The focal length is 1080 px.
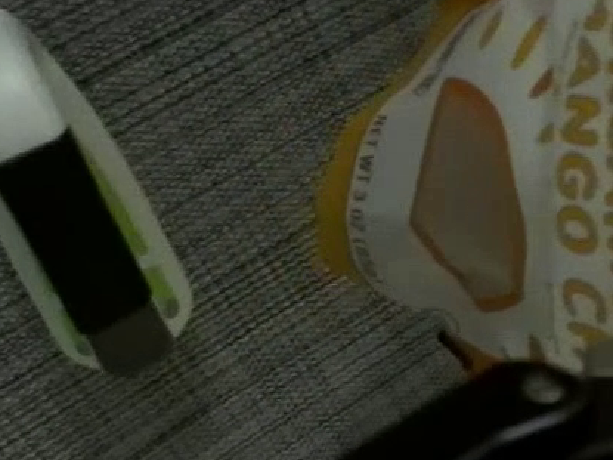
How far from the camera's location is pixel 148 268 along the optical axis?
0.288m

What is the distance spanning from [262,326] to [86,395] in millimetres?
58

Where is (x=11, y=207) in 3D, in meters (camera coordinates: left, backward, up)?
(0.067, -0.267, 0.005)

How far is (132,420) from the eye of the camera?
1.200ft

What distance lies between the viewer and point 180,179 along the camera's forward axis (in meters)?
0.343

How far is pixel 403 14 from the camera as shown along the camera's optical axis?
0.345 metres

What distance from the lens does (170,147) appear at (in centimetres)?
33.9

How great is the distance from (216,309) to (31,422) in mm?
64

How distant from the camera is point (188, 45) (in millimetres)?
329

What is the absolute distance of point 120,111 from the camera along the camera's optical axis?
1.085ft

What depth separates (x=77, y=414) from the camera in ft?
1.180

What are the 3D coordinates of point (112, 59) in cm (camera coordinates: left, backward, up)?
(5.4, -32.5, 4.9)

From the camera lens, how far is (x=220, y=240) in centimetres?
35.4

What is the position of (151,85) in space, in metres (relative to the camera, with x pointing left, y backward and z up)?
(0.044, -0.330, 0.043)
